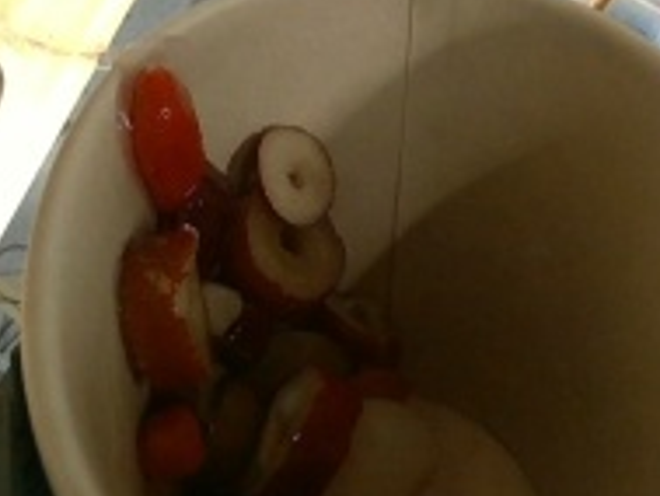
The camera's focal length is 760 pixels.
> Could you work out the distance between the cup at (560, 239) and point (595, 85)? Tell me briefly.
A straight line from the cup at (560, 239) to point (595, 85) would be 0.026 meters long.
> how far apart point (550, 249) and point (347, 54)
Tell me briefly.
The 3D distance between point (550, 249) and point (347, 54) comes to 0.043 meters.
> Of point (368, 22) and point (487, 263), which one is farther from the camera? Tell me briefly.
Comparing point (368, 22) and point (487, 263), the more distant object is point (487, 263).
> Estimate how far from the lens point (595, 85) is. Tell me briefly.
The distance between the lens and point (595, 85) is 0.093 meters.
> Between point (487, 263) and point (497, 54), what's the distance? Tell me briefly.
The distance from point (487, 263) to point (497, 54) is 0.041 meters.
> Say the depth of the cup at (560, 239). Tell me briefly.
The depth of the cup at (560, 239) is 0.112 meters.
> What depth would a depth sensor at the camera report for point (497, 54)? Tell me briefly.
Point (497, 54) appears at a camera distance of 0.100 meters.
